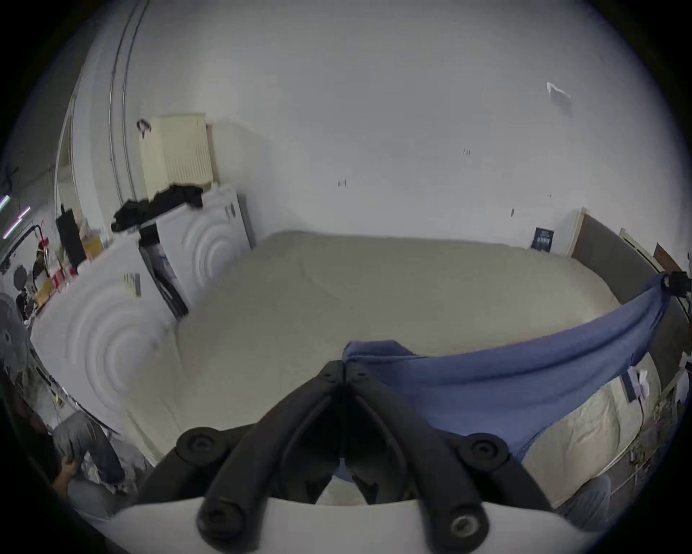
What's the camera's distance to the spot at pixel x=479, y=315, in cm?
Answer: 53.1cm
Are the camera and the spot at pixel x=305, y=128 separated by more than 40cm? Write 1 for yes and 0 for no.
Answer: 1
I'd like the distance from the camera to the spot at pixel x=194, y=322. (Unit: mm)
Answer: 565mm
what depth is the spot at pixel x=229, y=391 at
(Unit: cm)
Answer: 38.2cm
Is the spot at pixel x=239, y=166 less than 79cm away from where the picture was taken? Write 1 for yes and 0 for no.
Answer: 0
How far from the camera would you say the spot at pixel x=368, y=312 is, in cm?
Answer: 58.4cm
